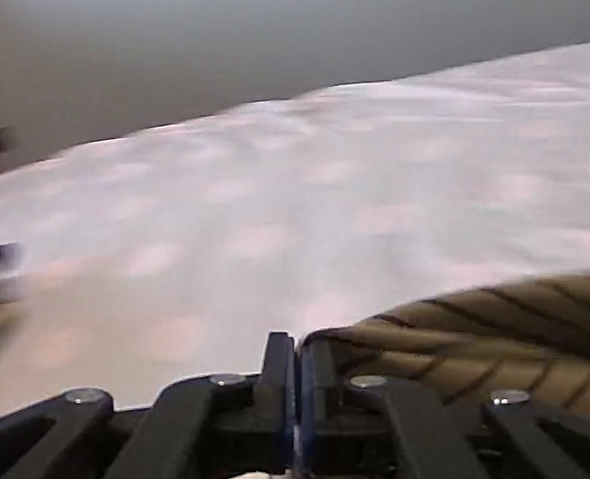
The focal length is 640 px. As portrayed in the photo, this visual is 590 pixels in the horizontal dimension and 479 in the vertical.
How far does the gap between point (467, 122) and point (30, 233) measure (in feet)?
2.272

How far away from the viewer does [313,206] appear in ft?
2.637

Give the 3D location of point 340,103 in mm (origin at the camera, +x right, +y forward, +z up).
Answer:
(80, 1122, 238)

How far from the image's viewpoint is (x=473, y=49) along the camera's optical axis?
178.3 cm

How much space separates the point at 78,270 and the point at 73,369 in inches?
8.54

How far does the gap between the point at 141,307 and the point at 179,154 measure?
0.471 meters

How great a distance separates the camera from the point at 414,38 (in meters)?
1.791

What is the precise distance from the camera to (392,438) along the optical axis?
0.285ft

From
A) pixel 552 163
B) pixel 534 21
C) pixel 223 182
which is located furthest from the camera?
pixel 534 21

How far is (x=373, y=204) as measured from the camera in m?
0.764

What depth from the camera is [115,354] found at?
0.628 metres

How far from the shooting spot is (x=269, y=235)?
0.764m

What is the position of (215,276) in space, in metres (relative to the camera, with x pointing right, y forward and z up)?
(-0.088, 0.714, -0.042)

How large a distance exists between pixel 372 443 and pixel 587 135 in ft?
2.569

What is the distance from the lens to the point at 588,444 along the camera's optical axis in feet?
0.253

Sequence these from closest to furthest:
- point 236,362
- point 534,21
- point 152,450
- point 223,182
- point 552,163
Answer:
point 152,450
point 236,362
point 552,163
point 223,182
point 534,21

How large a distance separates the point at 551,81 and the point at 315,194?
0.453m

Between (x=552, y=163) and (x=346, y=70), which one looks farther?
(x=346, y=70)

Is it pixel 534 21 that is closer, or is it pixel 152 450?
pixel 152 450

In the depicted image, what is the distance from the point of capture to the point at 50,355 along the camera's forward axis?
2.136 ft

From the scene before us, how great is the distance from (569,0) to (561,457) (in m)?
1.933

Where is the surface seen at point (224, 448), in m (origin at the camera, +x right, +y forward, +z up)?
(-0.011, 0.092, -0.031)

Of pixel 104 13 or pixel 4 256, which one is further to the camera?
pixel 104 13
